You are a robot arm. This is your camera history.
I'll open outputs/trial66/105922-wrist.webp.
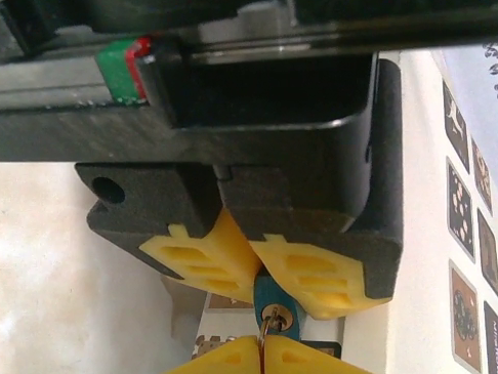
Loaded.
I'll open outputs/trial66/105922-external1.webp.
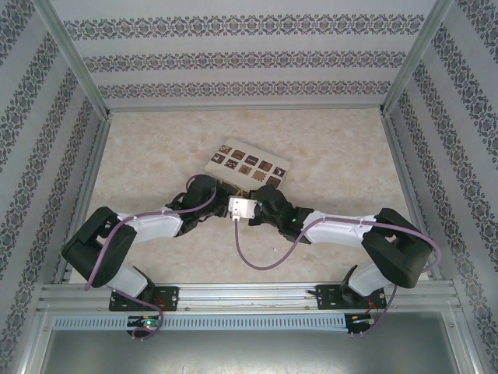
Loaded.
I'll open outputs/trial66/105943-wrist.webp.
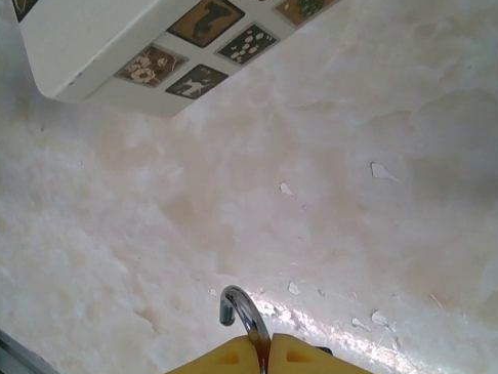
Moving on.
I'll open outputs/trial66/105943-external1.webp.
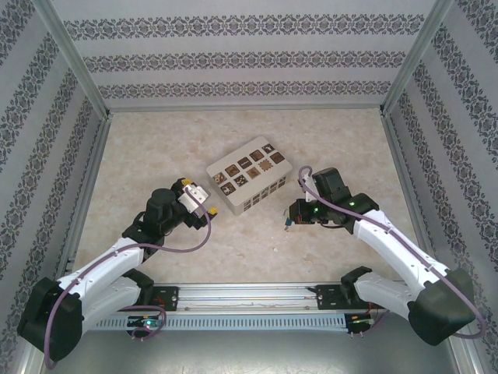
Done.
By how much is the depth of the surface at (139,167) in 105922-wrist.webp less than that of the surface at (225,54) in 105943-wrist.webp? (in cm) 15.3 cm
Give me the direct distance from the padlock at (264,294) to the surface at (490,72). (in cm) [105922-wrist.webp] ~55.5 cm
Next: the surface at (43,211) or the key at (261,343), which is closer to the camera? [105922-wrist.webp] the key at (261,343)
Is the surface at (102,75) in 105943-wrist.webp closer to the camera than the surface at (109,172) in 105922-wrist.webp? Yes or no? no
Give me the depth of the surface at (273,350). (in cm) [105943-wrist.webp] ~8.1 cm
